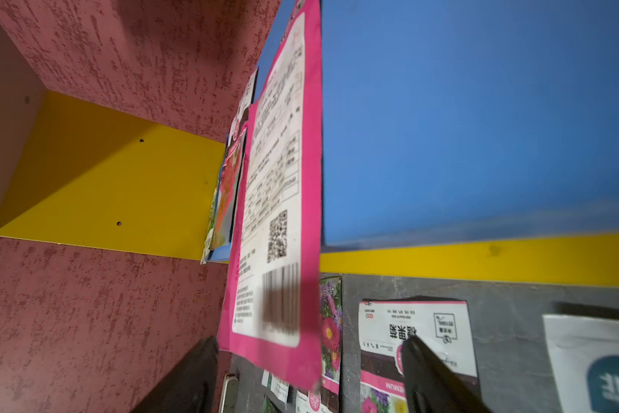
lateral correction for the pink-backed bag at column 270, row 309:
left
